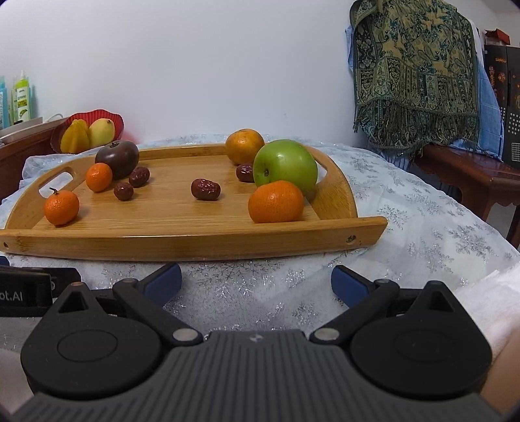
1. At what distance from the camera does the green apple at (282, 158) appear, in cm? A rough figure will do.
20 cm
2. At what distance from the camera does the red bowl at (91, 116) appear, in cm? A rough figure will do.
56 cm
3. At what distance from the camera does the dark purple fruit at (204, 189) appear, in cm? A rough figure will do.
22 cm
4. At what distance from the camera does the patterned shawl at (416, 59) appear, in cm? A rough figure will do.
54 cm
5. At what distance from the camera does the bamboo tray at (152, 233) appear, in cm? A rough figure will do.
15 cm
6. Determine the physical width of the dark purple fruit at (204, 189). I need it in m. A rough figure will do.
0.02 m
